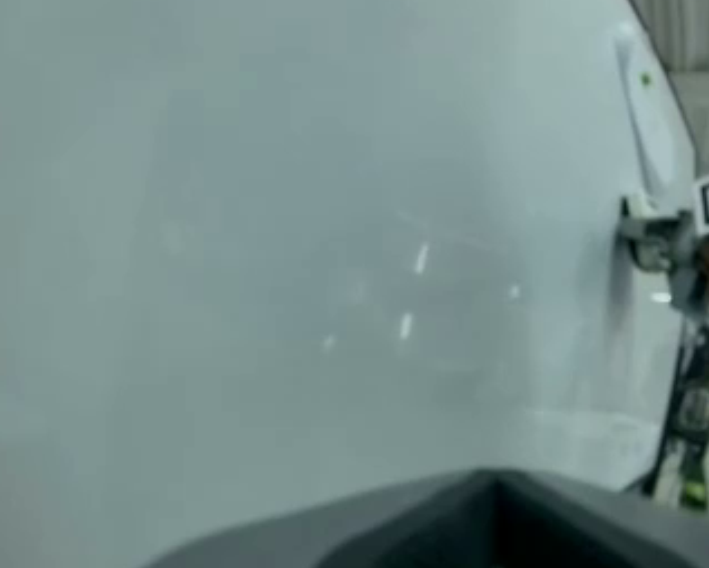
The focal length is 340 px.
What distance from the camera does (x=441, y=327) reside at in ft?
0.74

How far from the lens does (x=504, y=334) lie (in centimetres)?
25.3

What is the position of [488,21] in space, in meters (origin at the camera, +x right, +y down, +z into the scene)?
(0.093, -0.227, 0.233)

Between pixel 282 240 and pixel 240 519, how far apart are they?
0.503 ft

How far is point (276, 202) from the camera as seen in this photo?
0.18m

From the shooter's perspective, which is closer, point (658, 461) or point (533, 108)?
point (533, 108)

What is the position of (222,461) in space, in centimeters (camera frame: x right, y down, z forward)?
(-7.4, 8.9, 17.3)

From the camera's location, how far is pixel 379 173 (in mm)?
204

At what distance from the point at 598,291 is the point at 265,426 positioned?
36.6 cm

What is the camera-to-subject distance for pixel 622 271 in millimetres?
355

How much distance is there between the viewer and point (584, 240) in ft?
1.00

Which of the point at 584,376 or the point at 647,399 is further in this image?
the point at 647,399

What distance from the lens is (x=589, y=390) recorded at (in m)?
0.32

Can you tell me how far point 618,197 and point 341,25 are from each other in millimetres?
383

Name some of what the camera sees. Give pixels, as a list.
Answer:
- whiteboard (175,180)

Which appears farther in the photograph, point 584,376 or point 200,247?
point 584,376

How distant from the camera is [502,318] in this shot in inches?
9.91

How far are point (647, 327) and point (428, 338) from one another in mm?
471
